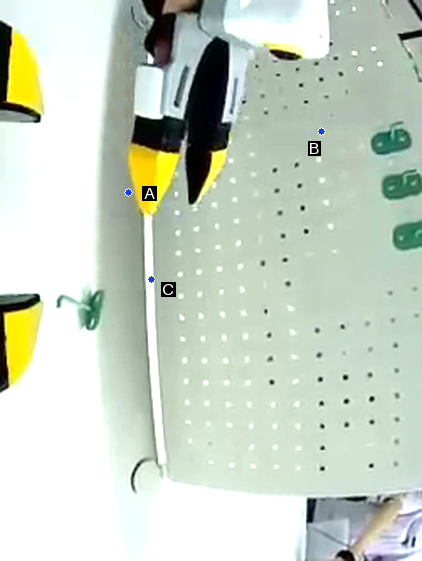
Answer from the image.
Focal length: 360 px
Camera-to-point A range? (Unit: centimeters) 42.8 cm
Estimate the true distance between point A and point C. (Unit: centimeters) 11.4 cm
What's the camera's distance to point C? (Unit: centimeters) 44.5 cm
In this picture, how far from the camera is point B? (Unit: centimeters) 35.7 cm
